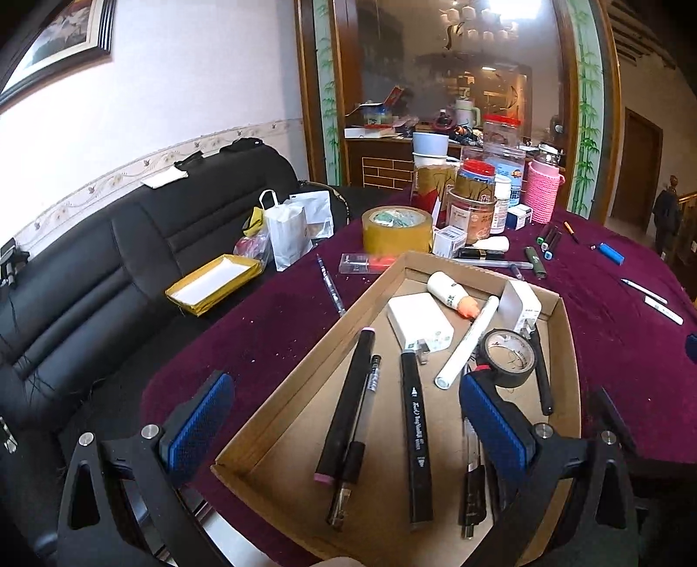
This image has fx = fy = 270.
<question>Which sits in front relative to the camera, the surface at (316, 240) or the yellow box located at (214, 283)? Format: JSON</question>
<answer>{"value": "yellow box located at (214, 283)"}</answer>
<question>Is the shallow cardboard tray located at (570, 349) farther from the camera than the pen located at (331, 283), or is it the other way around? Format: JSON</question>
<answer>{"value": "pen"}</answer>
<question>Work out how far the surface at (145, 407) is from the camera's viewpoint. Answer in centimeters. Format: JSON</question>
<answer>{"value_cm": 19.7}</answer>
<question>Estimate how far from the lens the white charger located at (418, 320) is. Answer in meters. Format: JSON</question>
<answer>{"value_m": 0.237}</answer>
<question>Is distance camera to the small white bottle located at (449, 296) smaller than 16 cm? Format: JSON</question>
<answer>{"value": false}</answer>
